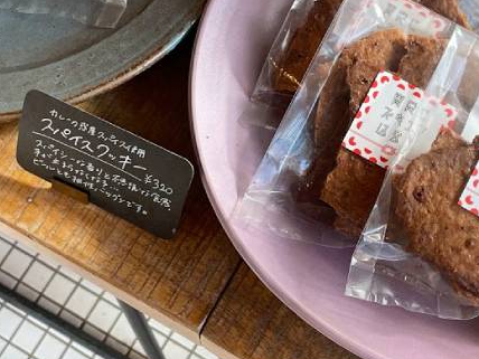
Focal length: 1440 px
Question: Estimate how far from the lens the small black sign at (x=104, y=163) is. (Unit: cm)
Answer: Estimated at 62.7 centimeters.

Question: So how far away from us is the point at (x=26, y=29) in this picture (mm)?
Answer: 676 millimeters or so.

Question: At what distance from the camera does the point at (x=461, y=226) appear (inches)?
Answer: About 23.2 inches from the camera.

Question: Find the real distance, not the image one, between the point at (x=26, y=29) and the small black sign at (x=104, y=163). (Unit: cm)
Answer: approx 8.8 centimeters

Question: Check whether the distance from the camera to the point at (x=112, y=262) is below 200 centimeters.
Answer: Yes.

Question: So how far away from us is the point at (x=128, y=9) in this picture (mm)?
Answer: It's about 675 millimeters away.

